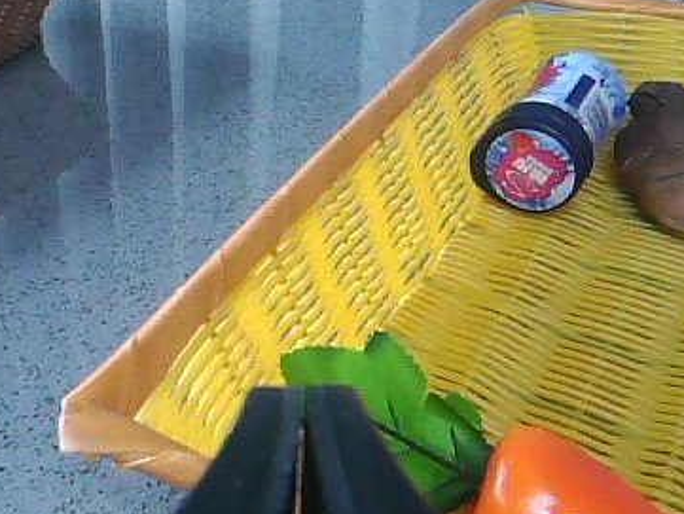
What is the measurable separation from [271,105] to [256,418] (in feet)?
1.432

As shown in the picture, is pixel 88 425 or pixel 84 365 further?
pixel 84 365

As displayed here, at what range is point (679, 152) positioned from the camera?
1.376 ft

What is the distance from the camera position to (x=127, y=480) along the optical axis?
0.305m

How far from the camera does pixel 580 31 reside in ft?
1.582

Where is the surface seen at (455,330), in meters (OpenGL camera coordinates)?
(0.043, -0.028, -0.357)

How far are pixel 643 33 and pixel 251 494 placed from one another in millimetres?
440

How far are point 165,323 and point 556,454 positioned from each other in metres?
0.110

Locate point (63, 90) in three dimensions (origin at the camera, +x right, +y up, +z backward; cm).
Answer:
(-15.9, 9.5, -52.4)

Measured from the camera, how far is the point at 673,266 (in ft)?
1.305

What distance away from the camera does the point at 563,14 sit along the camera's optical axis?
0.484m

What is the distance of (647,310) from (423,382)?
14.5cm

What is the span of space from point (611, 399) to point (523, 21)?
22.5 cm

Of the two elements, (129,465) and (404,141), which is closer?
(129,465)

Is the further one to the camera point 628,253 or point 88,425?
point 628,253

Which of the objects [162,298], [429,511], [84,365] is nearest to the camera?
[429,511]

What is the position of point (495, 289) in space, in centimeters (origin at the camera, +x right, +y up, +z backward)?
(6.2, -1.3, -38.0)

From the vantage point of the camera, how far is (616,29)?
18.77 inches

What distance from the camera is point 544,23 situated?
0.486 meters

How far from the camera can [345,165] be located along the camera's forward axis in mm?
331

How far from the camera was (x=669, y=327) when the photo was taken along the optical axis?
14.47 inches

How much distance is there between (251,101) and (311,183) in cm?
22.5

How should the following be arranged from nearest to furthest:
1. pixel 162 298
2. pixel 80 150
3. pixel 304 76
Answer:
pixel 162 298, pixel 80 150, pixel 304 76
